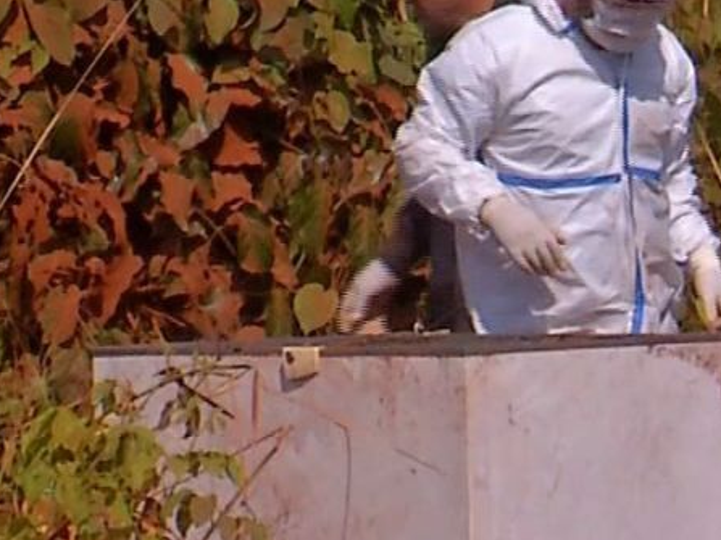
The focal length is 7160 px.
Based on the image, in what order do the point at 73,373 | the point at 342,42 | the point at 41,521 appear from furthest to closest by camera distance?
the point at 342,42, the point at 73,373, the point at 41,521

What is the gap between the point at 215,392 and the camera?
13000mm

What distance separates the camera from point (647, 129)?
47.4 ft

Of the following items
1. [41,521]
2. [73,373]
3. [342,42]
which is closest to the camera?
[41,521]

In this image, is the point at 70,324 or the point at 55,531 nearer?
the point at 55,531

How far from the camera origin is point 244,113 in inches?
736

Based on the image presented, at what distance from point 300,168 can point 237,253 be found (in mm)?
395

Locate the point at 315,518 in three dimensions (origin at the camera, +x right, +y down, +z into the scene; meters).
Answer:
(-0.08, 0.44, 12.78)

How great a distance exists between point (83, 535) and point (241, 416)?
678 millimetres

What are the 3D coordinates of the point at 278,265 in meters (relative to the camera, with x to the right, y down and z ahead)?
(-0.21, -0.01, 18.61)

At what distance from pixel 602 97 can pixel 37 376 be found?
1.95 m

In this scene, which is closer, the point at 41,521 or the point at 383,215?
the point at 41,521

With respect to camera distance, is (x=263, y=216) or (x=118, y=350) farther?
(x=263, y=216)

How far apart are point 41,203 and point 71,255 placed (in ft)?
0.49

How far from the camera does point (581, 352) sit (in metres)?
12.8

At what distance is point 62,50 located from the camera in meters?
17.8

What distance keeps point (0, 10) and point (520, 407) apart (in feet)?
17.4

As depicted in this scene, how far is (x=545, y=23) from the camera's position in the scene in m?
14.3

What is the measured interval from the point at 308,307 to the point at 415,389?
5.77m

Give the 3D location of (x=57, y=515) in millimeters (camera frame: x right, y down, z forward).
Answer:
(-522, 422, 12327)

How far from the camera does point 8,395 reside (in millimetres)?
15360

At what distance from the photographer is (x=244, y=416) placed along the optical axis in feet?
42.5

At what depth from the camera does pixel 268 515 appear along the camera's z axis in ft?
42.3
